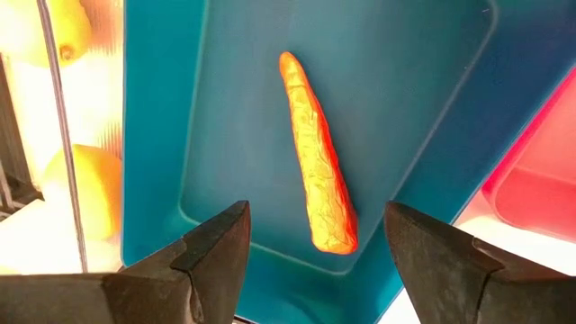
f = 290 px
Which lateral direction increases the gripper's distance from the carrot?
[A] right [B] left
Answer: B
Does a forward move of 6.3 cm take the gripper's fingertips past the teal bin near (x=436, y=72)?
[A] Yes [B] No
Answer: B
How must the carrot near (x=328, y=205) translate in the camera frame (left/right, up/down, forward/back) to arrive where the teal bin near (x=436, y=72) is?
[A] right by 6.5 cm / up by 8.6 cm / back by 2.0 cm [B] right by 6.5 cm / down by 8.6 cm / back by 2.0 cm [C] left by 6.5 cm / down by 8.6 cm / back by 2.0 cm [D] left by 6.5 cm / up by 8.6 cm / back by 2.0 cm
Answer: A
